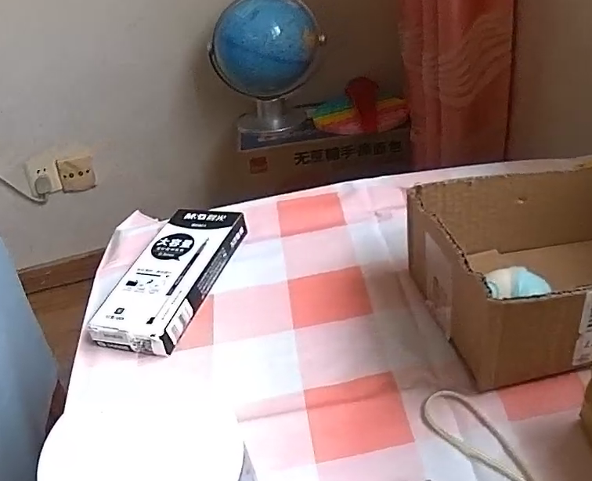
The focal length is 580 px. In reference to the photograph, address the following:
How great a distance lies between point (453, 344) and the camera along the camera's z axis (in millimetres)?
365

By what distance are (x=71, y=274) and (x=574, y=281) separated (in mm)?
1358

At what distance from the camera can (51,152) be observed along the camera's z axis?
132.8 cm

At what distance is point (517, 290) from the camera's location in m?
0.318

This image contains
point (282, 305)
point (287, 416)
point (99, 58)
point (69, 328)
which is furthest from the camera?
point (69, 328)

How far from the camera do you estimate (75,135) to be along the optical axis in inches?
51.82

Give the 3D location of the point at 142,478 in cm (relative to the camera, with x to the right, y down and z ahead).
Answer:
(-7.0, 9.9, 23.2)

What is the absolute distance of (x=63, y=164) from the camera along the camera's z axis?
1351 mm

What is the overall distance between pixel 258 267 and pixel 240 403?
0.468 feet

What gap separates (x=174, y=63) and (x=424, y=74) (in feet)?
1.940

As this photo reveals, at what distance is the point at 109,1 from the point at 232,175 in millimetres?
523

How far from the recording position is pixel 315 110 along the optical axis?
1.258 m

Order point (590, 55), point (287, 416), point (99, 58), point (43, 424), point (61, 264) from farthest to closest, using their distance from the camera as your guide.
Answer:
point (61, 264) > point (99, 58) > point (43, 424) > point (590, 55) > point (287, 416)

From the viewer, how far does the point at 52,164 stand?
134.3 cm

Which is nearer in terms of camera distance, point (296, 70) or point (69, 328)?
point (296, 70)

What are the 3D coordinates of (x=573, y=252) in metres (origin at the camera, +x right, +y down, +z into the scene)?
(0.218, 0.004, 0.428)

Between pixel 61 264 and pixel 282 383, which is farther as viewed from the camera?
pixel 61 264

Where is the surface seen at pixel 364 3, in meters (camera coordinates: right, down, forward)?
(0.134, -0.541, 1.243)

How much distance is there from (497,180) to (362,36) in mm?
973

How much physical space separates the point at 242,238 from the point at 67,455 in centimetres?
28.2

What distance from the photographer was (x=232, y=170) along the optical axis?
1413mm

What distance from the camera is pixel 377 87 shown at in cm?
129.4
